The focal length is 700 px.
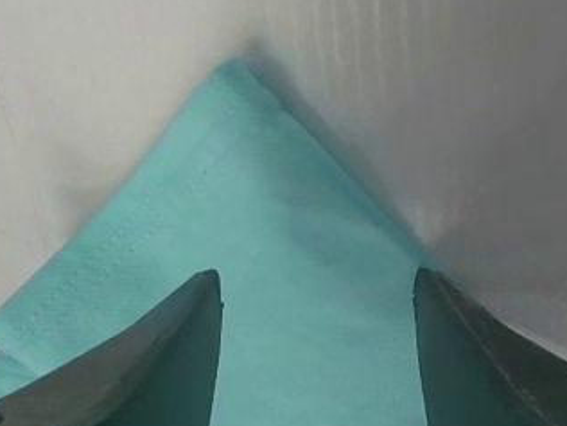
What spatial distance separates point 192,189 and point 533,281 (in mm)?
91

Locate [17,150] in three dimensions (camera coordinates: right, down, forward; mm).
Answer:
(-92, -22, 250)

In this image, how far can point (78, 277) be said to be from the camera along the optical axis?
0.220 m

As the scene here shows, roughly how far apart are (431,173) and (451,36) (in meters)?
0.029

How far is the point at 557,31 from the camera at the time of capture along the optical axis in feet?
0.385

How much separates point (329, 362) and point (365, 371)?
12 millimetres

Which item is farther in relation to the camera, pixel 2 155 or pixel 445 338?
pixel 2 155

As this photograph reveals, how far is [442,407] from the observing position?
4.65 inches

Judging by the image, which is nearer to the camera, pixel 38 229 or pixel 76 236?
pixel 76 236

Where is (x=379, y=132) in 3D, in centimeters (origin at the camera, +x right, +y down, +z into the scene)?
(2.0, -1.7, 14.9)

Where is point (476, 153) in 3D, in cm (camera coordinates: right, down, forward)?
(3.8, -1.2, 13.7)

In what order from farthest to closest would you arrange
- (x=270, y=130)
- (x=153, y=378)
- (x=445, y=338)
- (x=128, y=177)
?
(x=128, y=177)
(x=270, y=130)
(x=445, y=338)
(x=153, y=378)

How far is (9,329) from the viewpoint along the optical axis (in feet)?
0.730

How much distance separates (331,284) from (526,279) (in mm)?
52

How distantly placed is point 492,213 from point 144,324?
72 millimetres

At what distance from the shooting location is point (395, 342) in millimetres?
171

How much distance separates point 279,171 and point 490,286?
0.184ft

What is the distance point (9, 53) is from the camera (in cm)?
22.6

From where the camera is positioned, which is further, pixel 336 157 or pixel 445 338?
pixel 336 157

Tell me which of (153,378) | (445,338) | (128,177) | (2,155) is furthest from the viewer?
(2,155)

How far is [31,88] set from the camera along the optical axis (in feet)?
0.747

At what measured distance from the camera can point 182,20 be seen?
17.3 centimetres

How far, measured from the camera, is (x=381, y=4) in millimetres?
137
